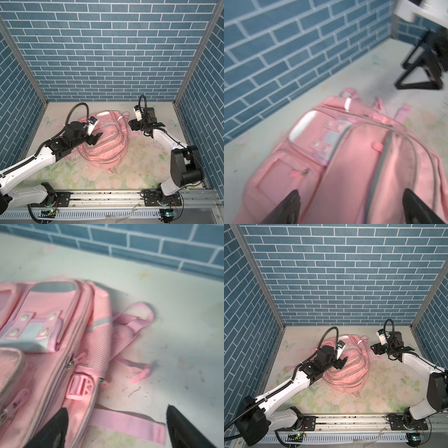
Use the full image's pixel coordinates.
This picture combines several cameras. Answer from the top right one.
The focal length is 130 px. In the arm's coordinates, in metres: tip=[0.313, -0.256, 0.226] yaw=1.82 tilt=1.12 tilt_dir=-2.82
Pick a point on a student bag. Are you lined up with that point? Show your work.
Student bag: at (349, 155)
Spot straight below the gripper: (359, 210)
Offset right in the image ≈ -0.014 m
Offset up in the image ≈ 0.085 m
Image right, in the arm's axes = (cos(yaw), sin(yaw)) = (cos(1.82), sin(1.82)) = (-0.247, 0.969)
Image up, in the arm's axes = (-sin(yaw), cos(yaw)) = (-0.969, -0.247)
Move = offset right · image right + offset up · image up = -0.014 · (-0.247, 0.969) + 0.085 · (-0.969, -0.247) = (-0.079, -0.035) m
New position = tip + move = (0.313, -0.256) + (-0.079, -0.035) = (0.234, -0.291) m
Length of the move = √((-0.079)² + (-0.035)²) = 0.086 m
Lined up (within 0.02 m)? 0.086 ≥ 0.02, so no
